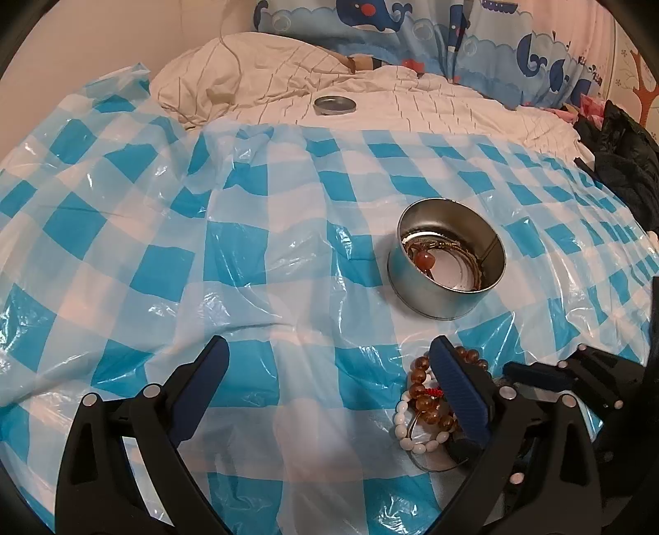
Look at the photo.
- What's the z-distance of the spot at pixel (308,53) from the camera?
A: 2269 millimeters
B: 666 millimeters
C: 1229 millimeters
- B
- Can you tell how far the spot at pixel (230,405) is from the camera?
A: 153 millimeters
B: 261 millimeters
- A
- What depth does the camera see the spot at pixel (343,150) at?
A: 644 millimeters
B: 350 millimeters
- B
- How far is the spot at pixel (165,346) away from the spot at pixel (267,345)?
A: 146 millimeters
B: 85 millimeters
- B
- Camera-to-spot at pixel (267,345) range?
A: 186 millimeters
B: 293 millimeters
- A
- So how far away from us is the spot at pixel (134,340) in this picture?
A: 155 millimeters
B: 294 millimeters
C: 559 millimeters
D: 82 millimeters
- A
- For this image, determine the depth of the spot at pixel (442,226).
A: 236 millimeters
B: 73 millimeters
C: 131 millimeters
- A
